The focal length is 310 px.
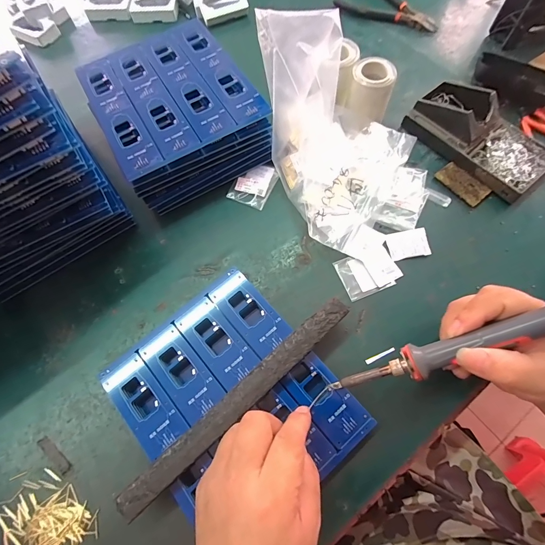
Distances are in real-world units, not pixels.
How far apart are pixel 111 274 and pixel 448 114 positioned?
0.42 metres

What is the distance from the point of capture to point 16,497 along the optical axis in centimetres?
26.0

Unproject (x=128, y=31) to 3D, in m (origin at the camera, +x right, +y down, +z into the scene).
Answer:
(-0.224, -0.372, 0.494)

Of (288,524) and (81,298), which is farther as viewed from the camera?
(81,298)

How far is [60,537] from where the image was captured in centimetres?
24.4

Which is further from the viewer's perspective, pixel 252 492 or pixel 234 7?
pixel 234 7

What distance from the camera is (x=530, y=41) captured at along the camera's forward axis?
0.47 m

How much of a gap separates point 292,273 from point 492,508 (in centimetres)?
37.5

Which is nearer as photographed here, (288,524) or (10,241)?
(288,524)

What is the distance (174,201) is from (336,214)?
0.593 ft

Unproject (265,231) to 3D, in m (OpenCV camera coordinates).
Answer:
(-0.008, -0.045, 0.347)

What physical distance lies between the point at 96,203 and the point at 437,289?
34.8 centimetres

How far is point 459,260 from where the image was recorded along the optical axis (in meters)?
0.32

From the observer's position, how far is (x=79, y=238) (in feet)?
1.06

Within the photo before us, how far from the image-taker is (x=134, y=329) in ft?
1.01

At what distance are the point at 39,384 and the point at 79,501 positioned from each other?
0.11m

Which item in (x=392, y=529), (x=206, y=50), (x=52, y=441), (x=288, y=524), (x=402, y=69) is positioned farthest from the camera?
(x=402, y=69)

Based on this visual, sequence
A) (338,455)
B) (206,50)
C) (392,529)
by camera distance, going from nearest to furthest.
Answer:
(338,455) < (392,529) < (206,50)

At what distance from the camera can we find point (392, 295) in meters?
0.31

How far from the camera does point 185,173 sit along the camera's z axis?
33.8 cm

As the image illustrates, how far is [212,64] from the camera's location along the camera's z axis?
1.166ft

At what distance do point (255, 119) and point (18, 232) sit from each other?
0.811ft

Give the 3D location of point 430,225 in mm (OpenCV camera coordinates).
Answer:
(171, -50, 335)
